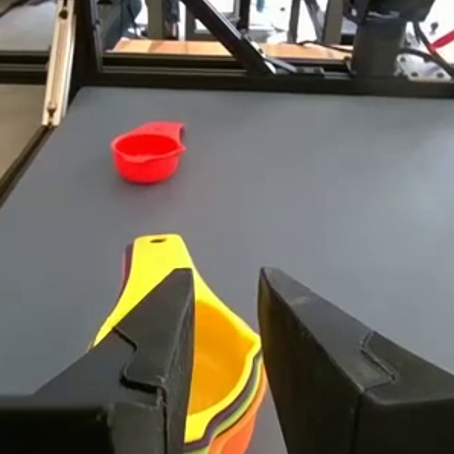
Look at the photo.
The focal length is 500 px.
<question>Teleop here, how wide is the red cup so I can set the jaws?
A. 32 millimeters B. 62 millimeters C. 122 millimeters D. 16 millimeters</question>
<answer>B</answer>
